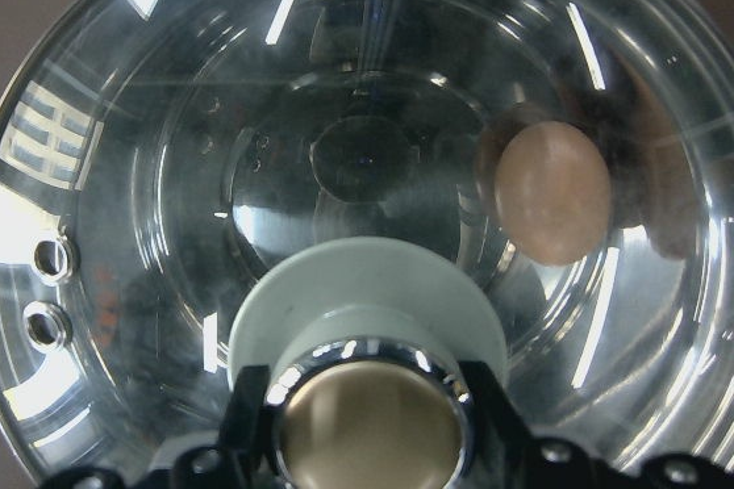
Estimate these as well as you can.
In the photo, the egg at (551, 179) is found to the right of the gripper.
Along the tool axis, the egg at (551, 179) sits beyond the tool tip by 7 centimetres.
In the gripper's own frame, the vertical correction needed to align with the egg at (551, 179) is 5 centimetres up.
